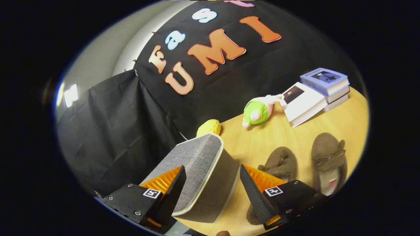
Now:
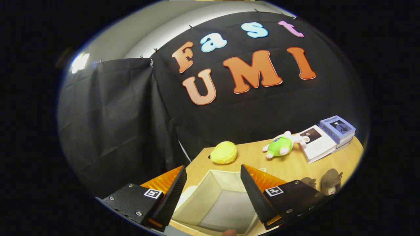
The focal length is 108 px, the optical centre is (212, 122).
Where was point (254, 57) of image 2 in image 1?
[211, 38]
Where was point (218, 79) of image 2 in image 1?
[190, 68]
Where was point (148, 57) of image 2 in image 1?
[131, 69]
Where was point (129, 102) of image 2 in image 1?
[127, 110]
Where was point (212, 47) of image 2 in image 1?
[175, 43]
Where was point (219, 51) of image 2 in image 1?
[182, 44]
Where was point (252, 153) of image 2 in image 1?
[236, 126]
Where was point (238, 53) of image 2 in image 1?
[197, 41]
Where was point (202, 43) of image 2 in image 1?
[167, 43]
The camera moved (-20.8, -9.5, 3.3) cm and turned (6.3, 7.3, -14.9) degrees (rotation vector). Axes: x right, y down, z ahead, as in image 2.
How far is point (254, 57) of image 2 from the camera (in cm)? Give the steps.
Match in image 1: (211, 38)
Lens distortion: too large to triangulate
Depth by eye ~ 58.7 cm
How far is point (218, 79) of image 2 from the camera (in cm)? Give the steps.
Match in image 1: (190, 68)
Lens distortion: too large to triangulate
Depth by eye ~ 77.2 cm
